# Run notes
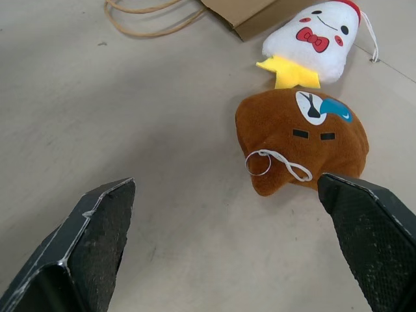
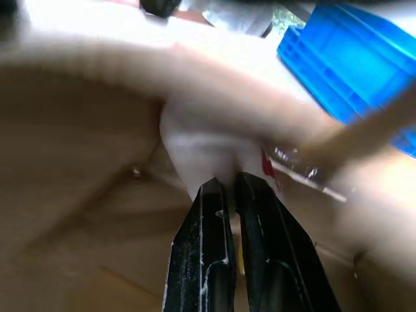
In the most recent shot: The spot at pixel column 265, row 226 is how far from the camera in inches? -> The range from the camera to the spot at pixel column 265, row 226 is 2.7 inches.
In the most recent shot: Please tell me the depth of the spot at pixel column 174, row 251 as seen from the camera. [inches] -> The picture puts the spot at pixel column 174, row 251 at a depth of 2.7 inches.
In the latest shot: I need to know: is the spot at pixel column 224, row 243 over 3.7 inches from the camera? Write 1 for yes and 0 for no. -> 0
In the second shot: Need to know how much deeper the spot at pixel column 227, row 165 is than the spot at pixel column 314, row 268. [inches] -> Along the viewing axis, the spot at pixel column 227, row 165 lies beyond the spot at pixel column 314, row 268 by 1.5 inches.
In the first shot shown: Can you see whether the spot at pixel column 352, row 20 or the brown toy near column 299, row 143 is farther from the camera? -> Between the spot at pixel column 352, row 20 and the brown toy near column 299, row 143, the object deeper in the scene is the spot at pixel column 352, row 20.
